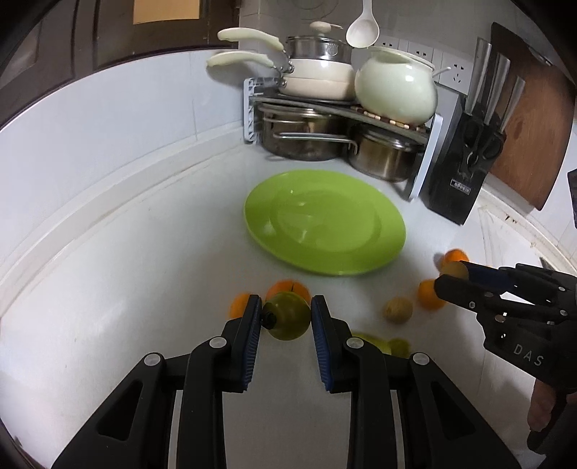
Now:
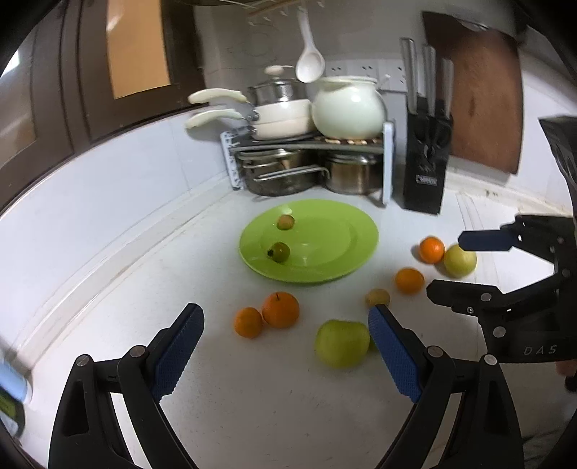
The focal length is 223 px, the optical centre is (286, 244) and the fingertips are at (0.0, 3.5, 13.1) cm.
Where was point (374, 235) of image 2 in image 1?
[402, 232]
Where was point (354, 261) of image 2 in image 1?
[376, 258]
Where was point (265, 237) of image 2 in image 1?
[275, 206]
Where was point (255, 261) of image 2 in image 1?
[260, 231]
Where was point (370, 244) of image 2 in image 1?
[395, 242]
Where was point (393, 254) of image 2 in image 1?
[415, 259]
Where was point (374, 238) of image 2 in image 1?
[401, 236]
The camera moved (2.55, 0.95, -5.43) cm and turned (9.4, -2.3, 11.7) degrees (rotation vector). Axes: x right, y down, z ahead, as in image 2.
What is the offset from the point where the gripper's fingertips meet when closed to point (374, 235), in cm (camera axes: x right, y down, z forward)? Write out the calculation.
Same point in image 1: (402, 232)
Lens distortion: too large to triangulate
Depth ~ 31.8 cm
Right of the camera ~ 13.4 cm
Down from the camera ~ -1.4 cm
Offset = (right, down, depth) - fingertips = (13.4, -1.4, 31.8) - (0.0, 3.5, 13.1) = (13.4, -4.9, 18.7) cm
Would closing now pinch that exact spot? no
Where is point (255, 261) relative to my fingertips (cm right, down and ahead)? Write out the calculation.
Same point in image 1: (260, 231)
Lens distortion: small
Corrected for the turn = (260, 231) rotated by (-9.4, 2.3, -11.7) degrees = (271, 272)
Shift in x = 271 - 255 = 16 px
Pixels from centre = 271 - 286 = -15 px
Depth = (focal length * move right - pixels from centre * move ahead) / shift = (223 * 2.55 - (-15) * (-5.43)) / 16 = (568.65 - 81.45) / 16 = 487.2 / 16 = 30.4 cm
Right of the camera = (x - centre x) * depth / focal length = (255 - 286) * 30.4 / 223 = -4.2 cm
Down from the camera = (y - centre y) * depth / focal length = (261 - 244) * 30.4 / 223 = 2.3 cm
Offset = (right, down, depth) - fingertips = (-4.2, 2.3, 30.4) - (0.0, 3.5, 13.1) = (-4.2, -1.2, 17.3) cm
Would closing now pinch that exact spot? no
